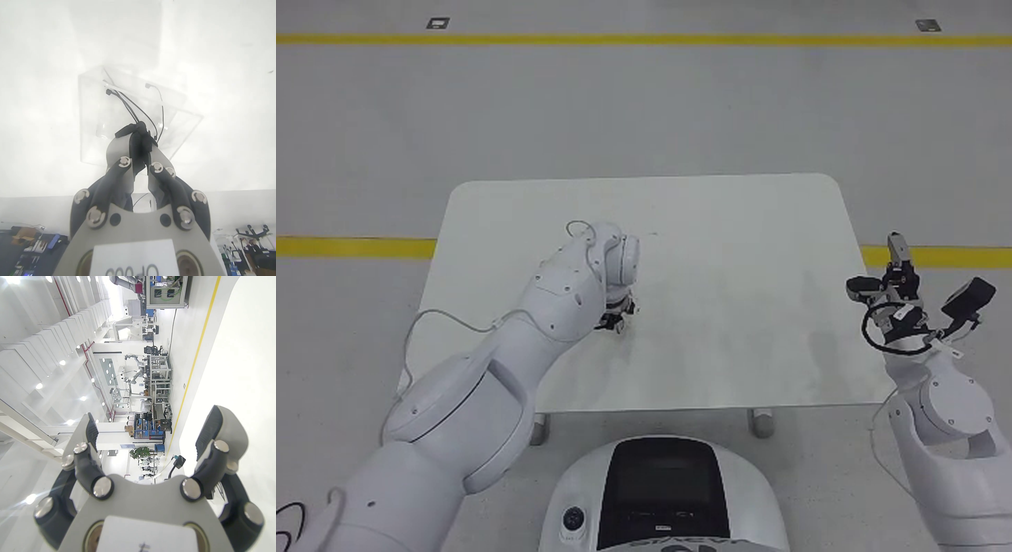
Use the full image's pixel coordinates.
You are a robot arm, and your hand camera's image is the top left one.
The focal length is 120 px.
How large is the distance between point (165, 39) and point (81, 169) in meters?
0.221

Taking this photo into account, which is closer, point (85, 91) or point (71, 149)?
point (85, 91)

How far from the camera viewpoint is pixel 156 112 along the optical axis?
134 mm

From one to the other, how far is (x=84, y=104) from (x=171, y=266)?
14.3 centimetres

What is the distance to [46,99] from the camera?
0.430 ft

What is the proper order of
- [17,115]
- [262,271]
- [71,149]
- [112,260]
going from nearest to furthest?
[112,260]
[17,115]
[71,149]
[262,271]

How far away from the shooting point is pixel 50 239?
10.553 feet

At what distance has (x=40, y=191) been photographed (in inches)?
11.00

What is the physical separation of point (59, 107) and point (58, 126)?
29mm

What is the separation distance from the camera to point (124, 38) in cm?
9.3

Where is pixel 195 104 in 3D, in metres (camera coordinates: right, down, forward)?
(0.063, -0.036, 0.125)

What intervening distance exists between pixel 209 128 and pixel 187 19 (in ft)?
0.361

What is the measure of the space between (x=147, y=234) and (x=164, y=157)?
0.062 m

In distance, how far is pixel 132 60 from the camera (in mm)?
103

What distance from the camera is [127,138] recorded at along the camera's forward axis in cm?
11.6

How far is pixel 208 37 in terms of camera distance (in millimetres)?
89

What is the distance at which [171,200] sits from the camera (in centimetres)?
6.7

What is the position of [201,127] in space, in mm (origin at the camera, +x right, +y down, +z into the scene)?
(80, -14, 143)

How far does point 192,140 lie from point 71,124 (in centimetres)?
16.2

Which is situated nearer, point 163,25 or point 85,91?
point 163,25

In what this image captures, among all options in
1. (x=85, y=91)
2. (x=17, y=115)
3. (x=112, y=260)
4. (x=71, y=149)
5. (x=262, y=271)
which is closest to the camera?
(x=112, y=260)

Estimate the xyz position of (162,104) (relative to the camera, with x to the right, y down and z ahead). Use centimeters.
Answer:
(2.8, -3.7, 12.7)

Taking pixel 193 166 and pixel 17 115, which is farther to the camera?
pixel 193 166
